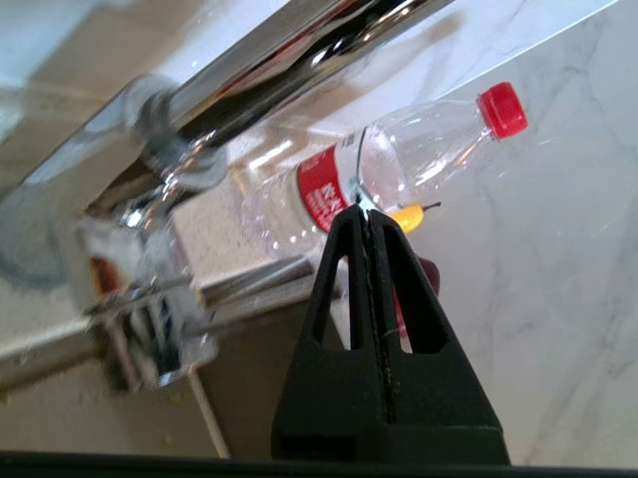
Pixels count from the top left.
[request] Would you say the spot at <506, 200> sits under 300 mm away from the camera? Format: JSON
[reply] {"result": false}
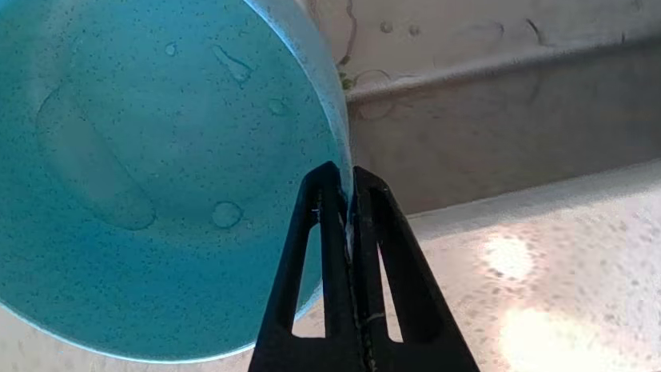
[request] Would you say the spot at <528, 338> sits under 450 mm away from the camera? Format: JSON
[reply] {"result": true}
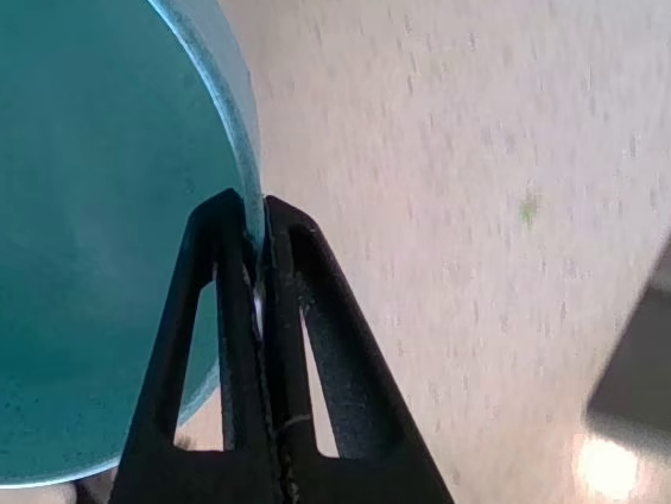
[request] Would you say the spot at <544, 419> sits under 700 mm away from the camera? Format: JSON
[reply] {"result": true}
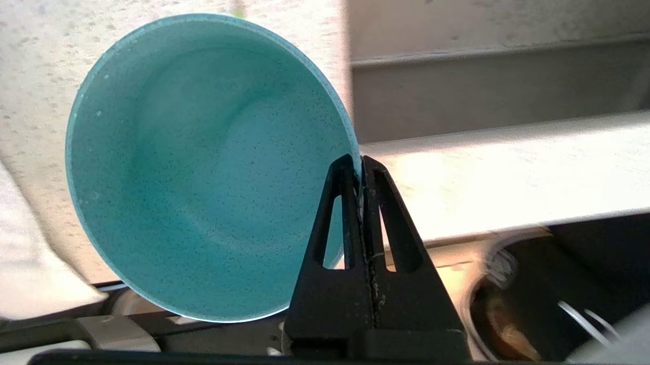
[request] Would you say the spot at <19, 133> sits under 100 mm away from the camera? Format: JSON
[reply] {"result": false}
